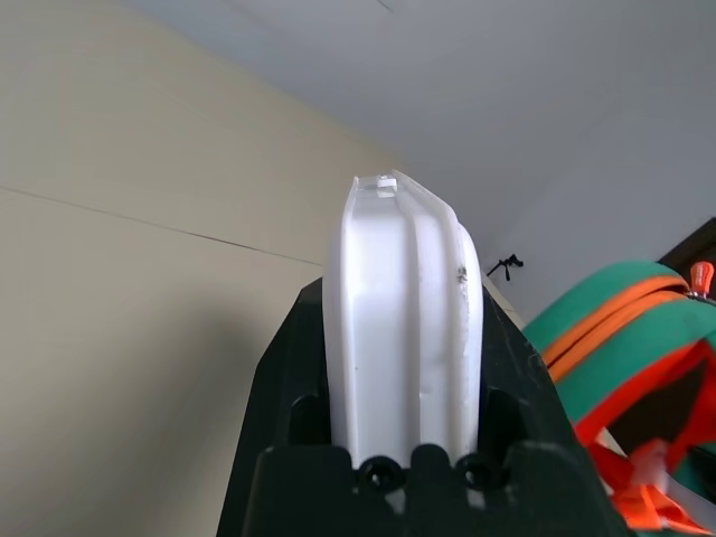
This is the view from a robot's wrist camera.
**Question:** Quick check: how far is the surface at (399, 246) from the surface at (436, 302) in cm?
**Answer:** 1.2 cm.

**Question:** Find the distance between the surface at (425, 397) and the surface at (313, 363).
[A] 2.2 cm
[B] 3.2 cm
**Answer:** A

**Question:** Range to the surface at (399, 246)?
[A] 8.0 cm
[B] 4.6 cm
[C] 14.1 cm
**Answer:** A

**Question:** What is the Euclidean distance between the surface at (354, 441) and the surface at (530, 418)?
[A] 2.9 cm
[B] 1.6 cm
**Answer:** A

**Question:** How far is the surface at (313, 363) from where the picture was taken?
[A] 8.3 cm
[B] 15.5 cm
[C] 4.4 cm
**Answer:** A

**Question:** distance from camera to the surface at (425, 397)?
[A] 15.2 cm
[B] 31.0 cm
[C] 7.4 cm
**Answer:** C

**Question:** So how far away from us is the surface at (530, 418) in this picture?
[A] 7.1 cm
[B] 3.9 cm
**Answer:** A

